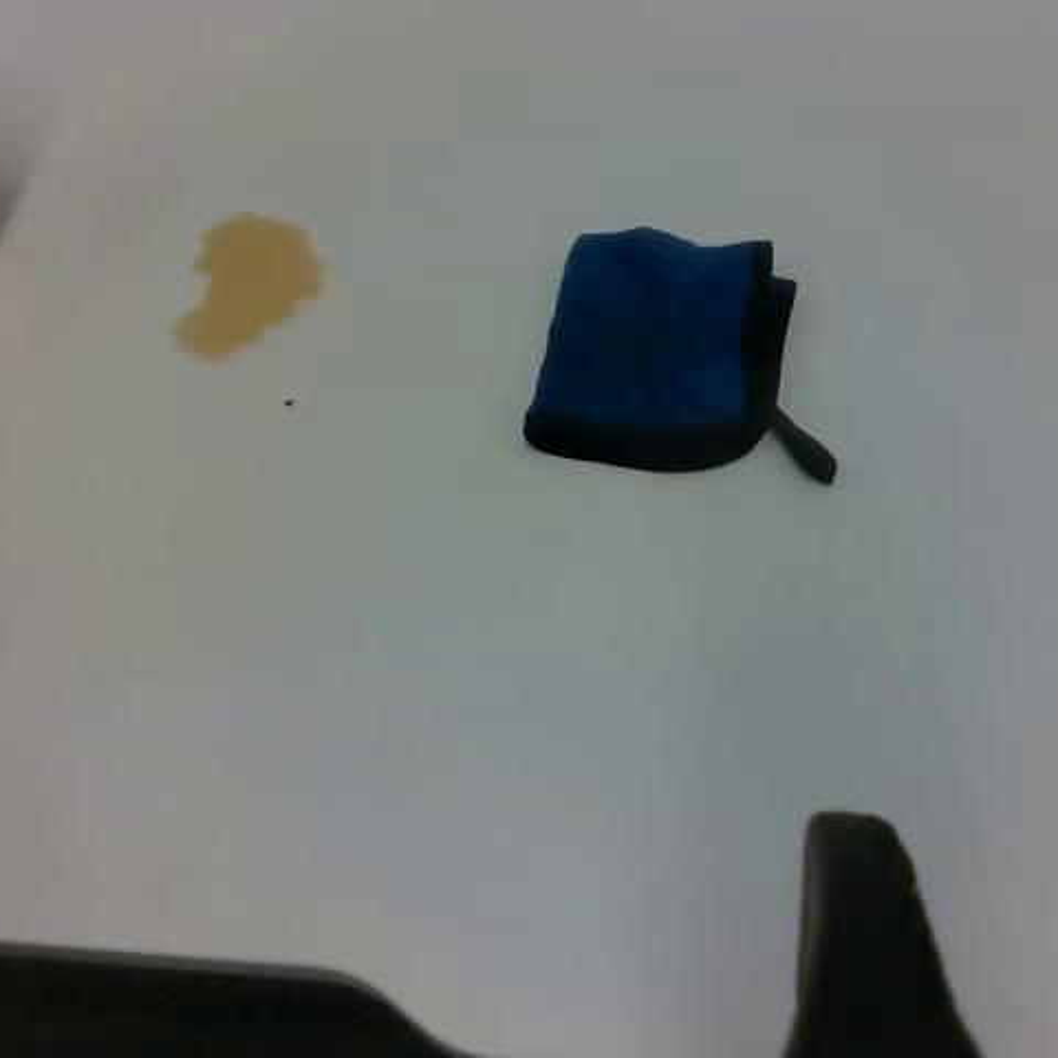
Q: check: width of the stain at (x=247, y=283) < 0.19 m?
A: Yes.
Q: How far apart, point to point, are the rag at (x=655, y=353) and the stain at (x=247, y=283) (m)? No need to be exact. Answer in a sentence.
A: The Euclidean distance from the rag at (x=655, y=353) to the stain at (x=247, y=283) measures 0.20 m.
Q: What's the depth to the rag at (x=655, y=353) (m)? No need to be exact. Answer in a sentence.
A: The scene depth at the rag at (x=655, y=353) is 0.58 m.
